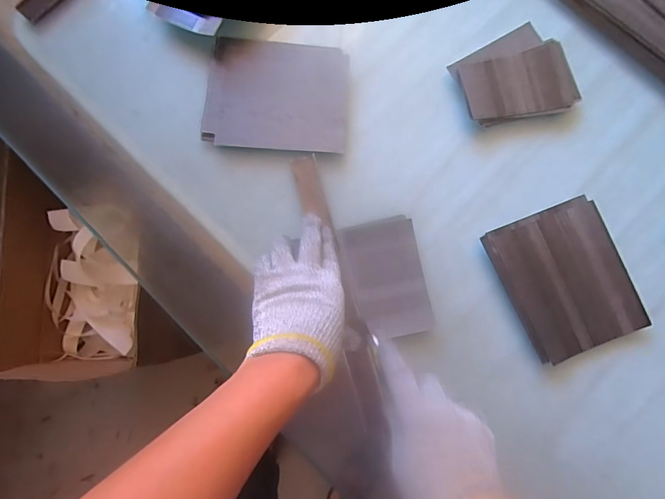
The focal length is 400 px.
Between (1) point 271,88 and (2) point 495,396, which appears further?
(1) point 271,88

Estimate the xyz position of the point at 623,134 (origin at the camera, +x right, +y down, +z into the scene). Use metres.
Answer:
(0.344, -0.135, 0.470)

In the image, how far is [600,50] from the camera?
48.5 centimetres

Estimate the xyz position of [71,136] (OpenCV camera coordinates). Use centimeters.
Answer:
(-31.0, -13.5, 47.3)

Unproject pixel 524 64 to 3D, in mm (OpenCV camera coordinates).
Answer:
(225, -217, 466)

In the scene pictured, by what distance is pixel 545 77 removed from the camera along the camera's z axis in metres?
0.461

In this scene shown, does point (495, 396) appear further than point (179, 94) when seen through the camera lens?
No

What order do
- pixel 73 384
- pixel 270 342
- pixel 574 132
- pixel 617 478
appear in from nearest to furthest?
1. pixel 270 342
2. pixel 617 478
3. pixel 574 132
4. pixel 73 384

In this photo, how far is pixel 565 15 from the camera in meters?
0.494

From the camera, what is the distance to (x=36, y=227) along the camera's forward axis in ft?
2.674

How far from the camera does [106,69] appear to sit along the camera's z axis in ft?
1.585

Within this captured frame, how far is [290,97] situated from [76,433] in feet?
4.027

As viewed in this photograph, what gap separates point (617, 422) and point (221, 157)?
51.3 centimetres

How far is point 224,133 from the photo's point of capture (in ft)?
1.492

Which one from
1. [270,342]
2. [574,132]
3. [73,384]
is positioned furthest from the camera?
[73,384]

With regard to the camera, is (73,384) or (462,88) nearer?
(462,88)

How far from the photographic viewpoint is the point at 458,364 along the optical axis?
1.353 feet

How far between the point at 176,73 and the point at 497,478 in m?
0.522

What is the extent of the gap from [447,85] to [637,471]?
0.464 m

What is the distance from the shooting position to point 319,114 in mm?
460

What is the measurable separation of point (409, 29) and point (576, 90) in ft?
0.698

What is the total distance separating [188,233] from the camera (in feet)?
1.446

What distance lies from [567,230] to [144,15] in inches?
22.26
